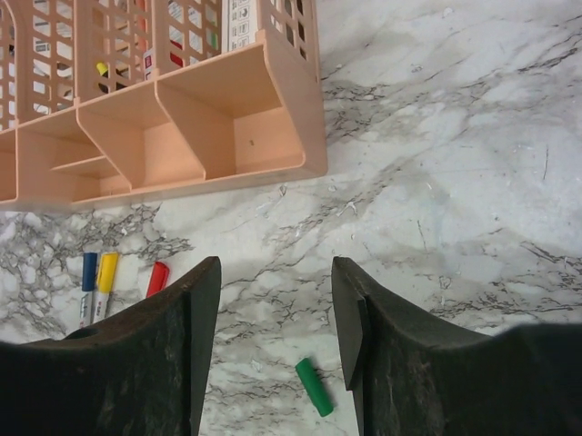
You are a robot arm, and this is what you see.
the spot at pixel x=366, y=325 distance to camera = 8.4 cm
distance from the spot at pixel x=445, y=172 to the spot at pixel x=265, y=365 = 20.0 cm
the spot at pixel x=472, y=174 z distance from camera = 22.9 cm
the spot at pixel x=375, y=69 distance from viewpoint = 25.9 cm
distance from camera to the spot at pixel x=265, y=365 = 28.8 cm
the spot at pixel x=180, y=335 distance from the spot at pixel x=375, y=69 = 23.6 cm
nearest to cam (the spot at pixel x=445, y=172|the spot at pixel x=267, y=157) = the spot at pixel x=445, y=172
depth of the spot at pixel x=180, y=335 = 9.0 cm
